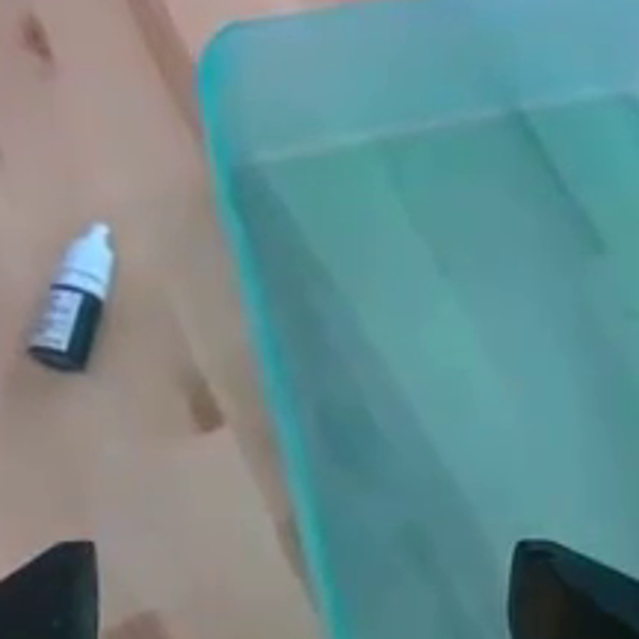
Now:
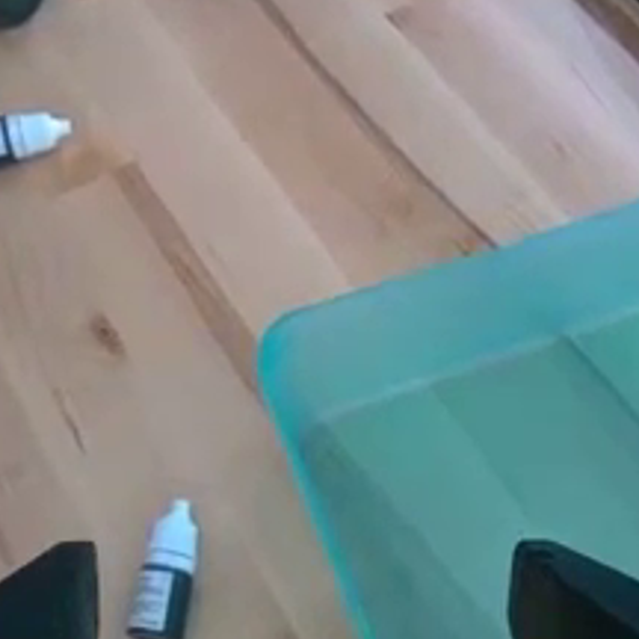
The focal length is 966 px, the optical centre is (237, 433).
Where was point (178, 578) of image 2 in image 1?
[88, 301]
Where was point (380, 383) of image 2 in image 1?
[322, 132]
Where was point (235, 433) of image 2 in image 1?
[164, 164]
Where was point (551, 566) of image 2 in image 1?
on the gripper
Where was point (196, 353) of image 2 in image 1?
[133, 74]
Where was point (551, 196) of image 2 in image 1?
out of view
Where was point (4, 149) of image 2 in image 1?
out of view
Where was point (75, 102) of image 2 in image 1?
out of view
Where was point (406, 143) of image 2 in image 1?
out of view
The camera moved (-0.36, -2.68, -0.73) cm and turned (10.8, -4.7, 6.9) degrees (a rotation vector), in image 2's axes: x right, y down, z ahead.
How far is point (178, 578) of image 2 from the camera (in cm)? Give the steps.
Match in image 1: (88, 301)
Lens distortion: small
Corrected for the turn = (88, 301) rotated by (-10.8, 4.7, -6.9) degrees = (165, 498)
Parallax in y = 498 - 578 = -80 px
Pixels from centre = 498 - 433 = 65 px
Depth = (focal length × move down - pixels from centre × move ahead) / parallax = (966 × (-2.68) - 65 × (-0.73)) / (-80) = (-2588.88 - (-47.45)) / (-80) = -2541.43 / (-80) = 31.8 cm
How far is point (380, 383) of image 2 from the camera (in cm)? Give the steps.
Match in image 1: (322, 132)
Lens distortion: small
Corrected for the turn = (322, 132) rotated by (-10.8, 4.7, -6.9) degrees = (373, 308)
Parallax in y = 308 - 383 = -75 px
Pixels from centre = 308 - 433 = -125 px
Depth = (focal length × move down - pixels from centre × move ahead) / parallax = (966 × (-2.68) - (-125) × (-0.73)) / (-75) = (-2588.88 - 91.25) / (-75) = -2680.13 / (-75) = 35.7 cm
